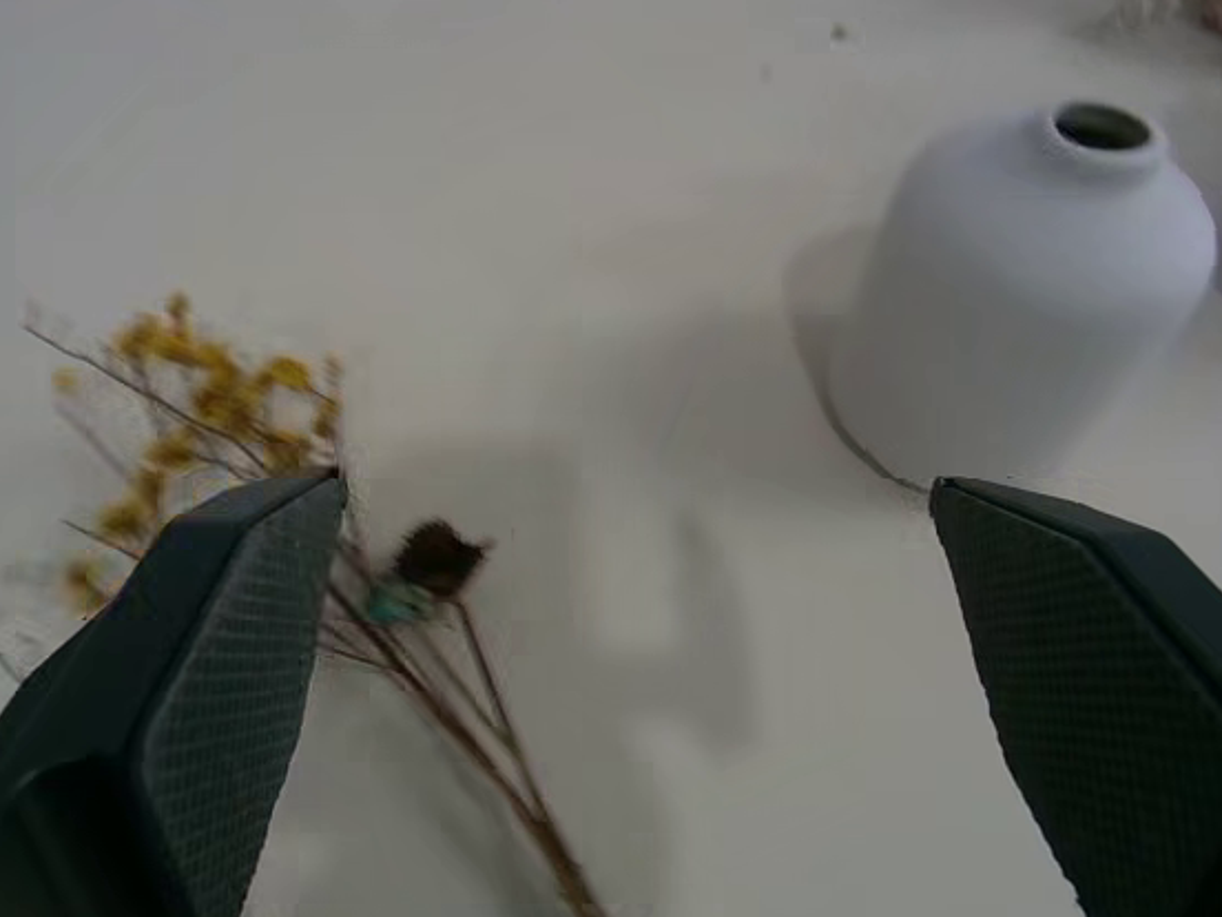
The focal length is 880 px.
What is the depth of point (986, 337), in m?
0.20
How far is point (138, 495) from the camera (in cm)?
24.3
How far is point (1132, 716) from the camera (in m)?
0.07
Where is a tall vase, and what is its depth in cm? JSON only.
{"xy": [1048, 249], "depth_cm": 18.4}
